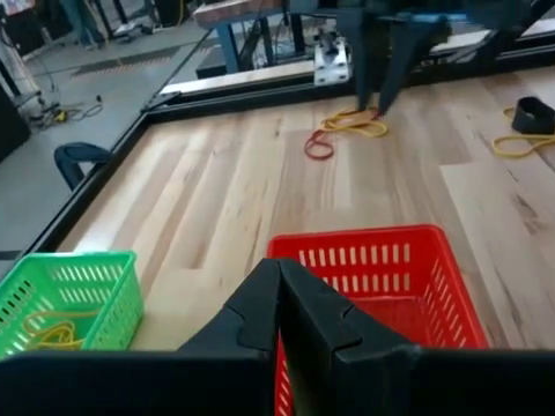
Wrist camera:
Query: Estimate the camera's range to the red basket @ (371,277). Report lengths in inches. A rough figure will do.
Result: 11 inches
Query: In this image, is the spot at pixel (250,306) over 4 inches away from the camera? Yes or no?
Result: No
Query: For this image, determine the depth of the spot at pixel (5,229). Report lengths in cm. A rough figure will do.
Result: 211 centimetres
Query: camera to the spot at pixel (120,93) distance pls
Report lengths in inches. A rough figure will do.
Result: 146 inches
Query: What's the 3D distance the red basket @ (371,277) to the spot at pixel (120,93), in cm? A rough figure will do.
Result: 403 centimetres
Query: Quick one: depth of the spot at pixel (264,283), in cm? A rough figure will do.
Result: 9 centimetres
